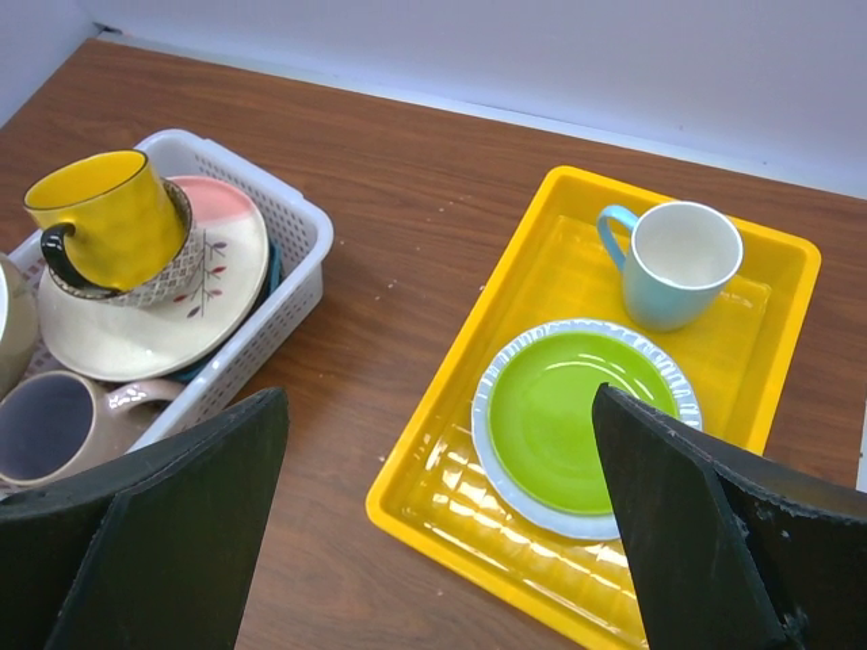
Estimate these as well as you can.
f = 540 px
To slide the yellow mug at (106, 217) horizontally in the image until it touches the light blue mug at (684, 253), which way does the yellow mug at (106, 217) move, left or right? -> right
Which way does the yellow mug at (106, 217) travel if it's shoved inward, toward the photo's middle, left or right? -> right
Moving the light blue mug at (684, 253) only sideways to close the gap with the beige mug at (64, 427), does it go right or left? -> left
